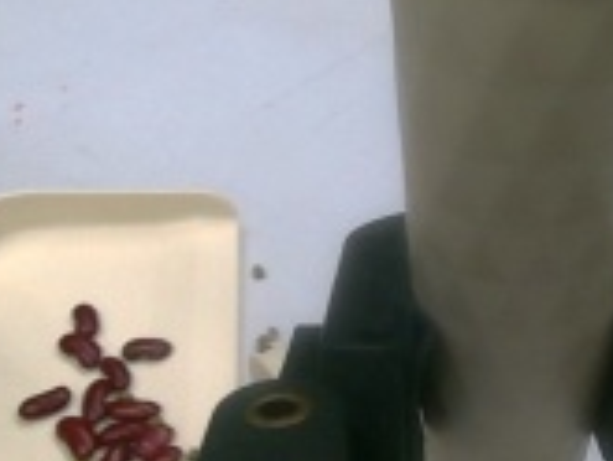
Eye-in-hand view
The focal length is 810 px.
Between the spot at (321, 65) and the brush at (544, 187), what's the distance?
About 0.374 meters, straight-line.
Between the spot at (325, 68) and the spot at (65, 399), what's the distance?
About 0.231 meters, straight-line.
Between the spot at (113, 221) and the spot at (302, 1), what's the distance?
About 0.219 meters, straight-line.
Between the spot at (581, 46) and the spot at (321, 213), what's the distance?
About 0.282 meters, straight-line.
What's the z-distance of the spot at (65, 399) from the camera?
0.268 meters, roughly.
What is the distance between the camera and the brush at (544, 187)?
It's about 0.069 meters away.
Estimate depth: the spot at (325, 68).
It's roughly 0.432 meters from the lens.
